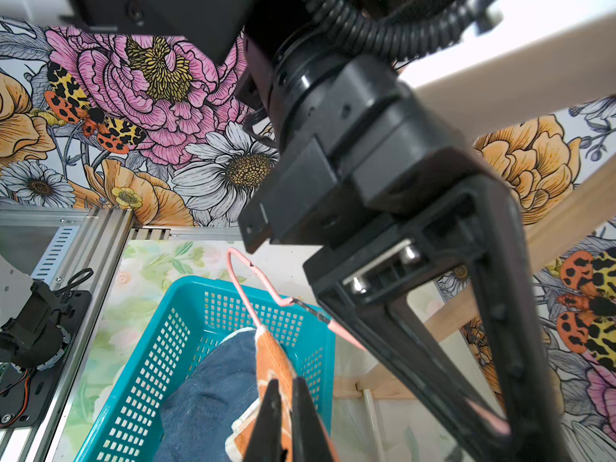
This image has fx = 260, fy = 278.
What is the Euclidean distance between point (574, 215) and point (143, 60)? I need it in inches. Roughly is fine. 21 in
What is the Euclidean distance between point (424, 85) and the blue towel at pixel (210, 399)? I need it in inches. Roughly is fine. 17 in
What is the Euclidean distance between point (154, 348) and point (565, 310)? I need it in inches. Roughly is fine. 23 in
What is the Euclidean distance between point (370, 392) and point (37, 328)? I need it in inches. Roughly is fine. 19 in
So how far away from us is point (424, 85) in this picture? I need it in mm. 75 mm
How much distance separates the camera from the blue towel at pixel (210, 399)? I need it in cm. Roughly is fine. 35 cm
